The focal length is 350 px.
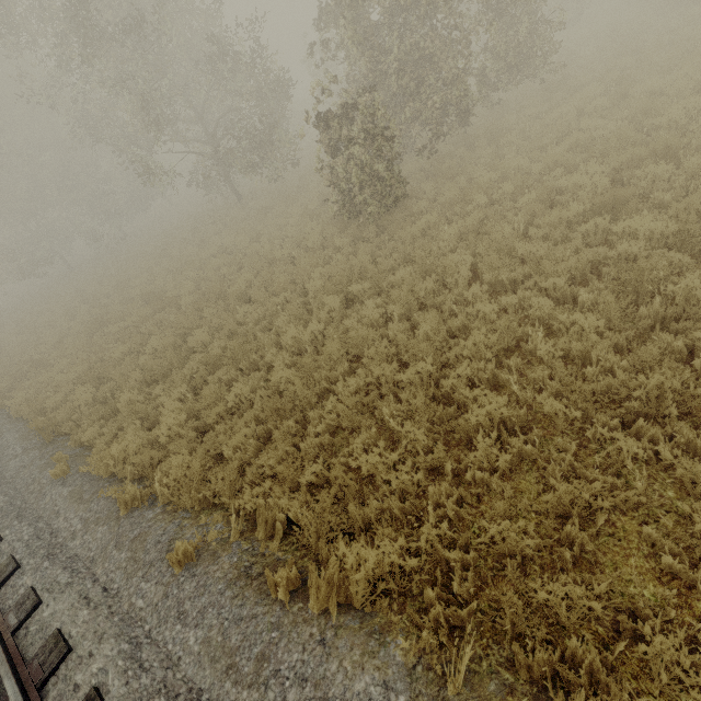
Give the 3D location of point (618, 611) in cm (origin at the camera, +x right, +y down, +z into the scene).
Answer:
(237, 231, 310)

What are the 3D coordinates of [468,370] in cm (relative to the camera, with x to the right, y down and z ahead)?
(173, 30, 515)

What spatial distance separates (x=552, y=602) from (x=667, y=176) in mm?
7894

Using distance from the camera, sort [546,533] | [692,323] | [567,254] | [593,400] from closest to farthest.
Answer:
[546,533], [593,400], [692,323], [567,254]

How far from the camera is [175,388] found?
8.45 metres

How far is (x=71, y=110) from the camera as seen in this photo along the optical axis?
1953 centimetres

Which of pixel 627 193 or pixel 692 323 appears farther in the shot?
pixel 627 193

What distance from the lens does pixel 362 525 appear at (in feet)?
14.3

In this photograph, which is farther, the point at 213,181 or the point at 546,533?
the point at 213,181

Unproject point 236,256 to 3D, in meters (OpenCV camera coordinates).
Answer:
(-4.55, -3.72, 13.93)

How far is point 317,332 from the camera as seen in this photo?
309 inches

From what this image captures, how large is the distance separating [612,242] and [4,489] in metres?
13.6

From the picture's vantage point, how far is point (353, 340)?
6738 mm

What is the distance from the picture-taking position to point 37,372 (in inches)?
563

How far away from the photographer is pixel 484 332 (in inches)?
217

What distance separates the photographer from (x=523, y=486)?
13.6 feet

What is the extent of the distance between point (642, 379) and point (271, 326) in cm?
740

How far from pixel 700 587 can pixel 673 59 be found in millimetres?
15567

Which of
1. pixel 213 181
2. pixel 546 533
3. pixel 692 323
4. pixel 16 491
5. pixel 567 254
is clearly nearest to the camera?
pixel 546 533

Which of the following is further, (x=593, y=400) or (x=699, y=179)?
(x=699, y=179)

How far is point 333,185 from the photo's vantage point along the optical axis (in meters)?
11.2

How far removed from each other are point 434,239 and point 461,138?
788 centimetres
